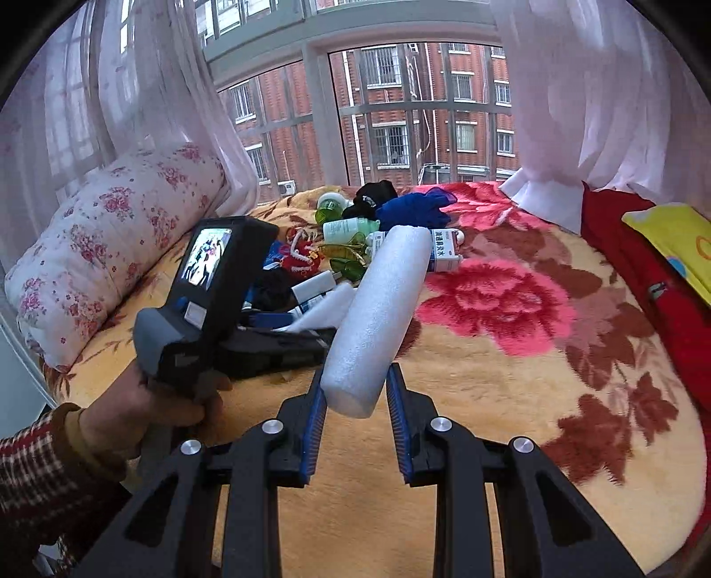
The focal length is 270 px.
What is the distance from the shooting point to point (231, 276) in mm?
149

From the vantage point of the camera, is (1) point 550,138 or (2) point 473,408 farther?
(1) point 550,138

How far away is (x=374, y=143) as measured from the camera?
641 millimetres

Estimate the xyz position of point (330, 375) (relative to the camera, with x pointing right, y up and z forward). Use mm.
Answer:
(-10, -25, 101)

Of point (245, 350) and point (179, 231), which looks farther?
point (179, 231)

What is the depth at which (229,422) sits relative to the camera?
0.207 metres

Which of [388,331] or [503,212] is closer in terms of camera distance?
[388,331]

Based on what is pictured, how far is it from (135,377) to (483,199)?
24.53 inches

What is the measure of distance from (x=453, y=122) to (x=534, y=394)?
65.3 cm

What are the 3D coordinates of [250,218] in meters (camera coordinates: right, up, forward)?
(-0.067, 0.057, 0.155)

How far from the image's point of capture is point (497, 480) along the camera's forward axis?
61mm

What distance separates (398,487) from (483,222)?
1.458 feet

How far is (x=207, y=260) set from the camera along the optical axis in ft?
0.517

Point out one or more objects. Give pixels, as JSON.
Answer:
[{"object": "flowered pillow", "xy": [111, 240]}, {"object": "red cloth", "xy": [645, 276]}]

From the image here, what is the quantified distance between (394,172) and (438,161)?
5.02 inches

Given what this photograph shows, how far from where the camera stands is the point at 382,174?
0.697 m

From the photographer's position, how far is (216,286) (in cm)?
14.3

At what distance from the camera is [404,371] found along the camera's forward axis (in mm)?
252
